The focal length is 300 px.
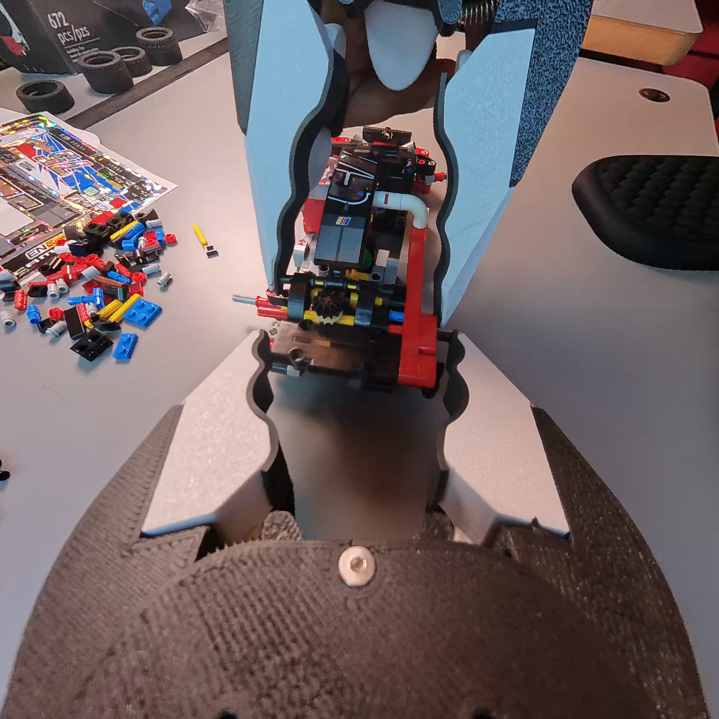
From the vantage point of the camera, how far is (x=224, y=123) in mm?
309

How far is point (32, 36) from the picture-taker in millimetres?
318

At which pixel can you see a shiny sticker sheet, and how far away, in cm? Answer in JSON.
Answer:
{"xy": [58, 175], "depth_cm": 25.1}

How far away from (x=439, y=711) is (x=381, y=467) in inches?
4.70

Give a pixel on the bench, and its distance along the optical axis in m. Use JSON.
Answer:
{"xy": [583, 350], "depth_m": 0.194}

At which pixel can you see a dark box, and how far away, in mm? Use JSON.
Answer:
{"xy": [58, 35], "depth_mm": 322}

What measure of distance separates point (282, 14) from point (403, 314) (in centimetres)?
10.9

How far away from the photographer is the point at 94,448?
154 millimetres

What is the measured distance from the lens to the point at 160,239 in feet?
0.72

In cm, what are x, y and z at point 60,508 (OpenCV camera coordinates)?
(-13.9, 6.9, 14.1)

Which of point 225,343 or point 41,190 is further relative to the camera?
point 41,190

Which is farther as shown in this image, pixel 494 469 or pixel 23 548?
pixel 23 548

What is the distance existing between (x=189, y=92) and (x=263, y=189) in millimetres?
351

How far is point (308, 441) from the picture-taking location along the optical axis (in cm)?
16.0

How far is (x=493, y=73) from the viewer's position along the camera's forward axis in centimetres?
9.3

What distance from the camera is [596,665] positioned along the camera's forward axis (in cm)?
4.0

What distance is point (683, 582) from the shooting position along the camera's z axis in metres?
0.14

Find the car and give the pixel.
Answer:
(358, 272)

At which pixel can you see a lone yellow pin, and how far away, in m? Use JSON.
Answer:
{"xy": [202, 239], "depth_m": 0.223}

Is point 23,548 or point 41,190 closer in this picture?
point 23,548

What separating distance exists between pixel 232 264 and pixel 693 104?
57.0 centimetres

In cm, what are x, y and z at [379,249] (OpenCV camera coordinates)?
(1.2, -6.6, 18.2)
